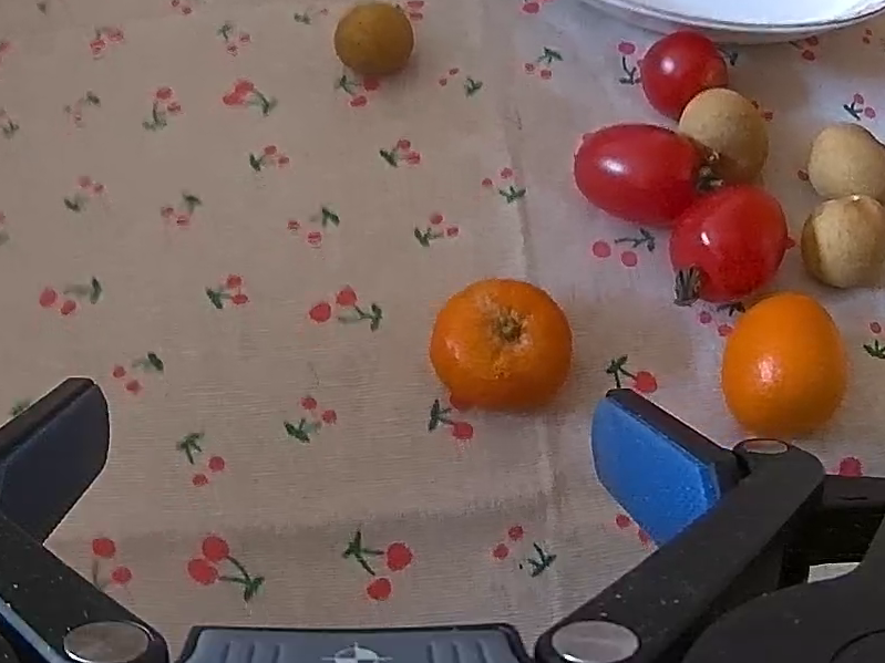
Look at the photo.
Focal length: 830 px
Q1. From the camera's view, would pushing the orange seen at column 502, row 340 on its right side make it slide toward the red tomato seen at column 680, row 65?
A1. no

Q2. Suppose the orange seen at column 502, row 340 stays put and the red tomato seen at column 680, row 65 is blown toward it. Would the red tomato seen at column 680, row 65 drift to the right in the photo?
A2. no

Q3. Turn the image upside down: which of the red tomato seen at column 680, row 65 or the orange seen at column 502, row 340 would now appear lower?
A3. the red tomato

